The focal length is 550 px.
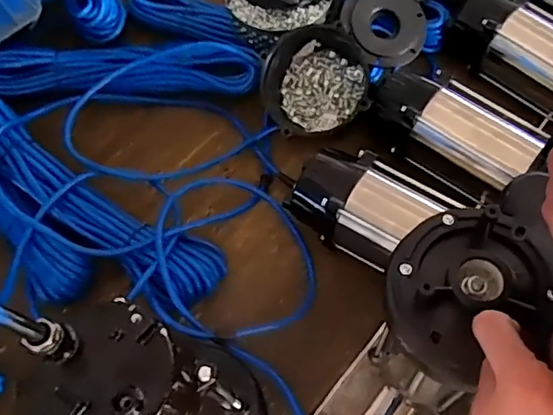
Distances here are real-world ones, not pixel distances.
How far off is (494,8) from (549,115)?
0.15 metres

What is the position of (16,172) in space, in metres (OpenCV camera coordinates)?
(-0.275, -0.038, 0.640)

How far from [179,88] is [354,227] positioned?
0.993ft

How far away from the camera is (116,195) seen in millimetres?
664

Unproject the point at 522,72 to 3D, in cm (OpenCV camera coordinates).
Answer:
(31.2, -17.2, 66.6)

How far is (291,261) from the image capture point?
2.046ft

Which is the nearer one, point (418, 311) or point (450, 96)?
point (418, 311)

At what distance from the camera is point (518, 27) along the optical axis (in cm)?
66.0

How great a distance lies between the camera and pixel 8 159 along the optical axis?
0.64 meters

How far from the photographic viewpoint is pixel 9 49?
28.83 inches

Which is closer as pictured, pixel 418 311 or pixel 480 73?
pixel 418 311

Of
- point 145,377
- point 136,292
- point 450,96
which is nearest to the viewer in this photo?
point 145,377

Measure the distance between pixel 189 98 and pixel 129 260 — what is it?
0.772 feet

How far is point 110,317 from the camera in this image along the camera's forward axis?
34.1cm

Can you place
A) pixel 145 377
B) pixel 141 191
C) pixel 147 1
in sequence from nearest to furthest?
pixel 145 377
pixel 141 191
pixel 147 1

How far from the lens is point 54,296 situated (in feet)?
1.92

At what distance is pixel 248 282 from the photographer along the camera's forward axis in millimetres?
641

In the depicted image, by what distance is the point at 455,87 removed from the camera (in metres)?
0.62

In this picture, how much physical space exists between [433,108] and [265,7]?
0.25m

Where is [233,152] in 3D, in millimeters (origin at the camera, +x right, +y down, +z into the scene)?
(-50, -67, 682)

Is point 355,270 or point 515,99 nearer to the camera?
point 355,270

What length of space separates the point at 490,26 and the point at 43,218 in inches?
22.02

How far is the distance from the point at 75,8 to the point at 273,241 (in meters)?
0.42
